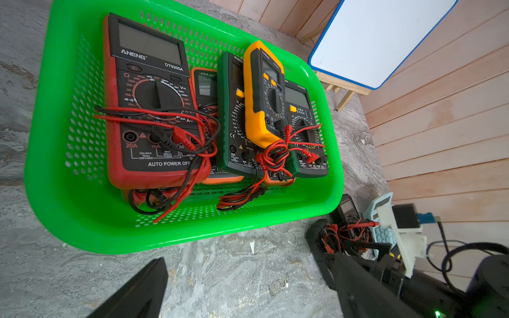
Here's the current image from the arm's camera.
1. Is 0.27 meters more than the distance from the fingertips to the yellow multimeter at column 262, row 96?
yes
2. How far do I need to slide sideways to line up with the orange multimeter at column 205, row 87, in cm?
6.8 centimeters left
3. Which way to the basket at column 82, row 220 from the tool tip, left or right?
left
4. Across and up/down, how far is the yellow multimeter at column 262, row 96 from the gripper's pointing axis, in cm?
1.5 centimeters right, 5.6 centimeters up
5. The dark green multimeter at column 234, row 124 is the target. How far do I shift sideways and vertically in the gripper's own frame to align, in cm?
2.0 centimeters left, 2.5 centimeters up
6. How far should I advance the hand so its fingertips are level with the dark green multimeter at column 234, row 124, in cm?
16.5 centimeters
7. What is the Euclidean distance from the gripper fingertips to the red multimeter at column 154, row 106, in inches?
6.3 inches
